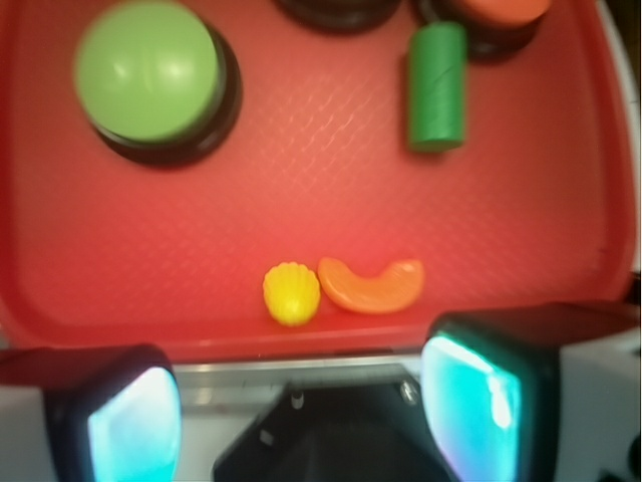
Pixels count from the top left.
direction to move the small yellow toy corn cob to reach the pale green button, left or right: left
In image terms, the vertical direction the small yellow toy corn cob must move to reach the green cylinder is up.
In this photo, the way the green cylinder must go, left or right, to reach the pale green button is left.
Considering only the image's vertical axis, the way the pale green button lies from the small yellow toy corn cob is up.
